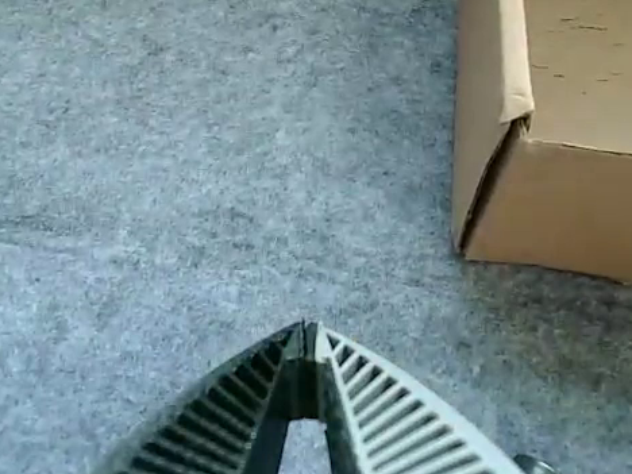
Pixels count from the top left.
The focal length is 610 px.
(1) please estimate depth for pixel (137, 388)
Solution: 0.168 m
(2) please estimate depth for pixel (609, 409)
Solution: 0.164 m
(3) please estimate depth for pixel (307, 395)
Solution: 0.115 m
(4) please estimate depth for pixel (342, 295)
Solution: 0.182 m
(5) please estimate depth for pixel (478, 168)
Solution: 0.153 m
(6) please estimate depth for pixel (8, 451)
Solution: 0.162 m
